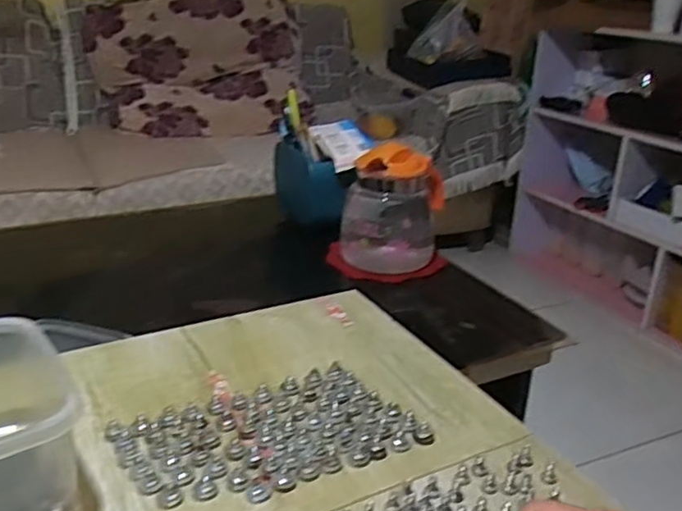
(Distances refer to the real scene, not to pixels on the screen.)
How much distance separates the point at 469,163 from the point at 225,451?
1559 mm

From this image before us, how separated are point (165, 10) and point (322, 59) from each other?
53.4 centimetres

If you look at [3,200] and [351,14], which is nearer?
[3,200]

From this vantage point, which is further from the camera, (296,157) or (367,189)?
(296,157)

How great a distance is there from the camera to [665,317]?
5.695 feet

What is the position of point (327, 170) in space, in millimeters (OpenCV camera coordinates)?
(-23, -142, 1094)

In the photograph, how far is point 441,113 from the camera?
1856mm

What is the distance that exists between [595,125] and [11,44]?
169.6 cm

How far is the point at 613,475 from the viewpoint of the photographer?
177.7cm

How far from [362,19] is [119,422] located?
2.092 metres

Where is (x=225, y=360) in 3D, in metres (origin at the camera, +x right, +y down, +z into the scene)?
(-0.108, 0.098, 0.611)

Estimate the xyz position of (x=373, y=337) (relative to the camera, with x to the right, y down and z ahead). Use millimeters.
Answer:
(32, 83, 657)

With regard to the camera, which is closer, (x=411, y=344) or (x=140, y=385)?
(x=140, y=385)

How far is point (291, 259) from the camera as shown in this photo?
126.4 centimetres

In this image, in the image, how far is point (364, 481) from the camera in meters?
0.477

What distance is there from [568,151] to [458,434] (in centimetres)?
160.9

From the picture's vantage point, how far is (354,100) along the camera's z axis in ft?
7.139

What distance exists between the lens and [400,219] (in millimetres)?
977

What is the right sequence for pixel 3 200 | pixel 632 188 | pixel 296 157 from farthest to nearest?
pixel 632 188, pixel 3 200, pixel 296 157

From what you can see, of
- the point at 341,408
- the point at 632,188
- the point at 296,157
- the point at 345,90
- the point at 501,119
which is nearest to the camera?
the point at 341,408

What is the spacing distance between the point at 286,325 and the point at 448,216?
1499 millimetres

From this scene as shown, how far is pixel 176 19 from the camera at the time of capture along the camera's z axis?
6.572 feet

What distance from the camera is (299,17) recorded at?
2.315 meters
